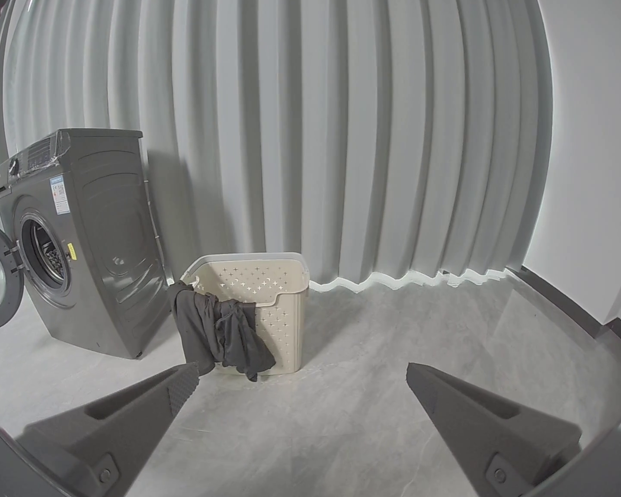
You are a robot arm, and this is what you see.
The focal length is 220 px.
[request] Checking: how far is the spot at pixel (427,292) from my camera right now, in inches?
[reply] Approx. 46.3 in
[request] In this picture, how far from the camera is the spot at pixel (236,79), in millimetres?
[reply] Approx. 775 mm
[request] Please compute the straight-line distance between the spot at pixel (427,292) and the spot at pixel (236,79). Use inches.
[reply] Approx. 55.7 in
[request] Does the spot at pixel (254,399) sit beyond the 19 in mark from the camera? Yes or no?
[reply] Yes
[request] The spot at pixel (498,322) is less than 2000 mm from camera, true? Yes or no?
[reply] Yes
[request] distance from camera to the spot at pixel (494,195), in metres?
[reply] Approx. 1.049 m
